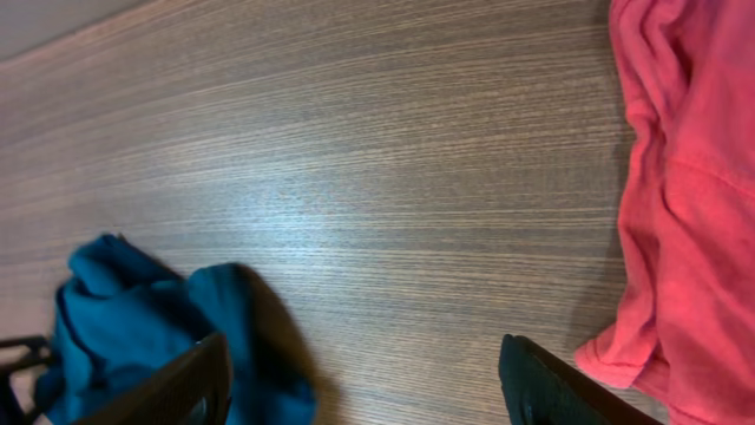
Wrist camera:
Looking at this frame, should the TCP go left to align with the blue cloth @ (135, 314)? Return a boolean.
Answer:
true
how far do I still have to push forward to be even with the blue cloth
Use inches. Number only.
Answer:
6.4
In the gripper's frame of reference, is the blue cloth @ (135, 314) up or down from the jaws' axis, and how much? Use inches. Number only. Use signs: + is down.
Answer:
4.9
